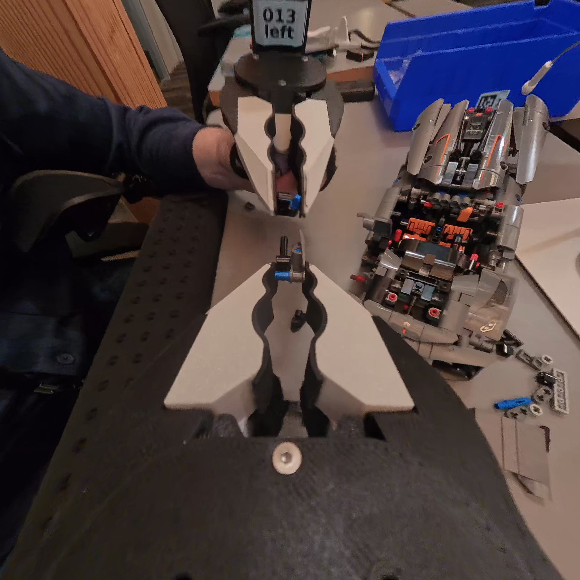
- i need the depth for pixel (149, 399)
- 6.4 cm
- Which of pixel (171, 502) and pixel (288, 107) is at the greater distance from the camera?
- Pixel (288, 107)
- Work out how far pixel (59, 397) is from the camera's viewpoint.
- 24.7 cm
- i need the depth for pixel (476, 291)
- 18.3 cm
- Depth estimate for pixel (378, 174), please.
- 36.3 cm
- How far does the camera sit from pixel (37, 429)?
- 23.9 cm
